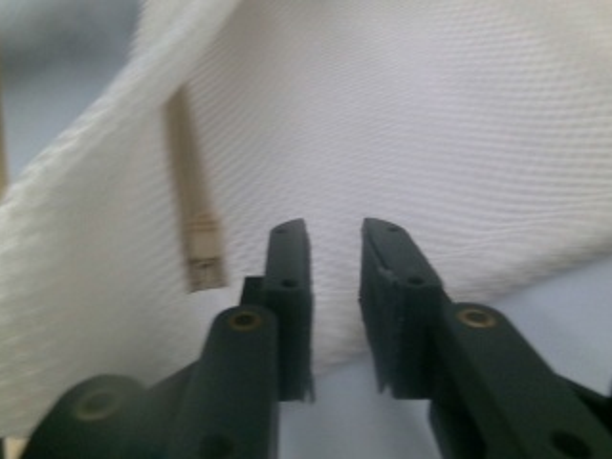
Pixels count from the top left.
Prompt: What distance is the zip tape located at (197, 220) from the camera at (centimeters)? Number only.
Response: 14.6

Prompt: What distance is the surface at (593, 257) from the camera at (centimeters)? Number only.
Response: 13.2

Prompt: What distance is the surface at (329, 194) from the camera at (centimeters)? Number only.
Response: 14.3

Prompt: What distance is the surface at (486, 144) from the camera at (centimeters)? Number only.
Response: 16.0

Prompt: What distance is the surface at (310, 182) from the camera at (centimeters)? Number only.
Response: 15.0

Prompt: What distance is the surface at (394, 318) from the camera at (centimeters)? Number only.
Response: 7.2

